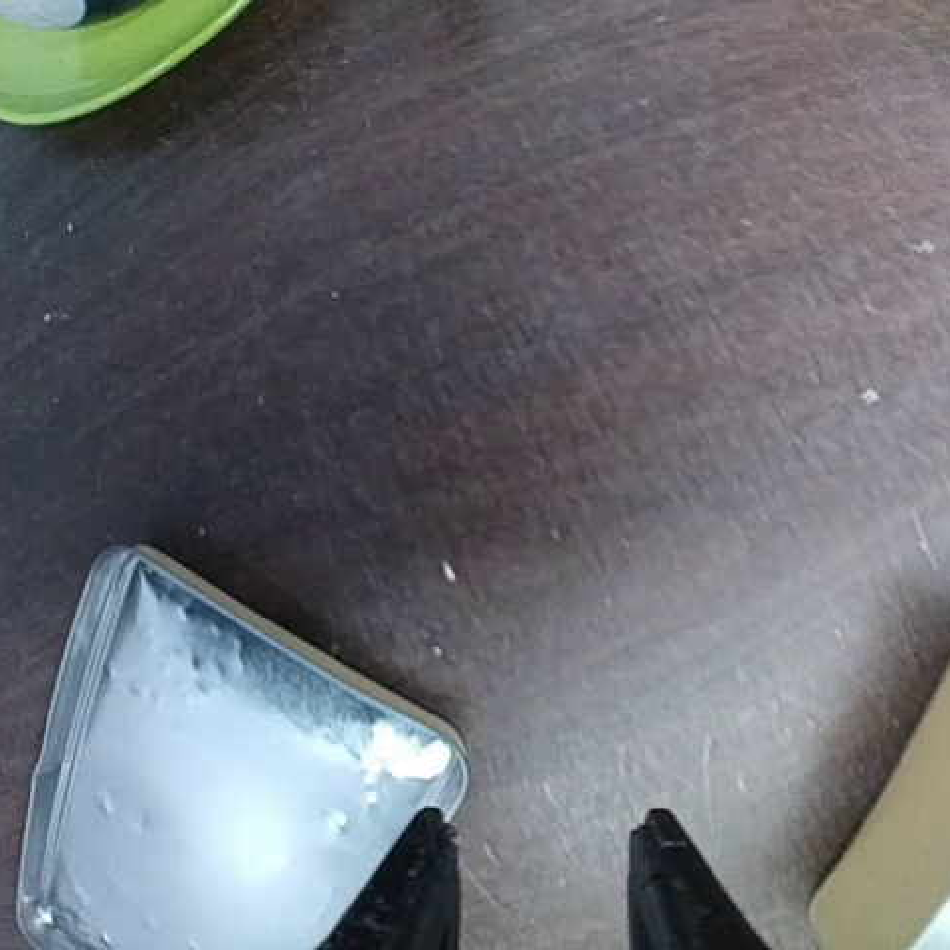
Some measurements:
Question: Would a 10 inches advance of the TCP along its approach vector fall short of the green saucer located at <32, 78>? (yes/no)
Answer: No

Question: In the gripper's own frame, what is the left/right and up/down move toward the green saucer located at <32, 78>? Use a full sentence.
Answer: The in-plane displacement from the gripper axis to the green saucer located at <32, 78> amounts to 0.172 meters left and 0.153 meters up.

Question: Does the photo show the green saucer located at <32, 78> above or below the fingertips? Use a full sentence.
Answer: The green saucer located at <32, 78> appears above the fingertips in the photo.

